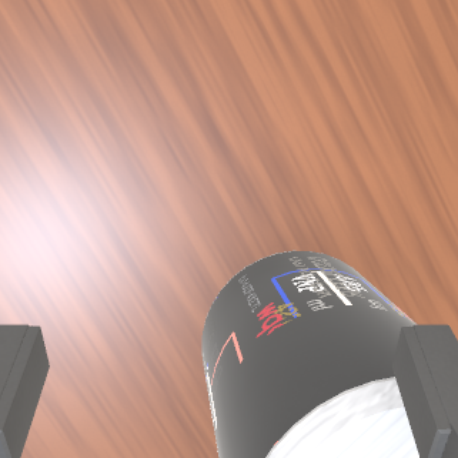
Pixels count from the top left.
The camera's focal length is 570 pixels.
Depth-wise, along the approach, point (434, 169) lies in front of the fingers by 115mm.
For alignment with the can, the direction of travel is right.
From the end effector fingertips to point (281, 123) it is 118mm.
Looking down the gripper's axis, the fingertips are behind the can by 12mm.
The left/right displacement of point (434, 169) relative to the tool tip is 84mm to the right.
